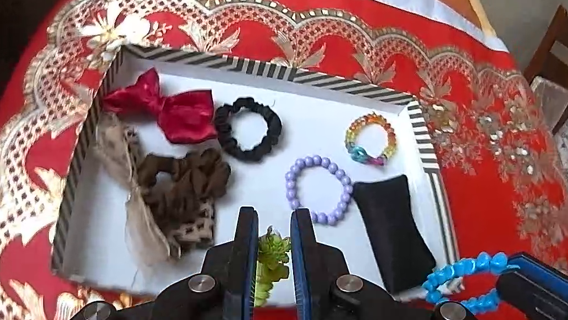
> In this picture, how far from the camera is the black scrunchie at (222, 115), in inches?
12.4 inches
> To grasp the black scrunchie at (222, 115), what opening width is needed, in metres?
0.064 metres
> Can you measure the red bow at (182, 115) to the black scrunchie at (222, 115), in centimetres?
4.0 centimetres
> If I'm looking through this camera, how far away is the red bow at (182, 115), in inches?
11.4 inches
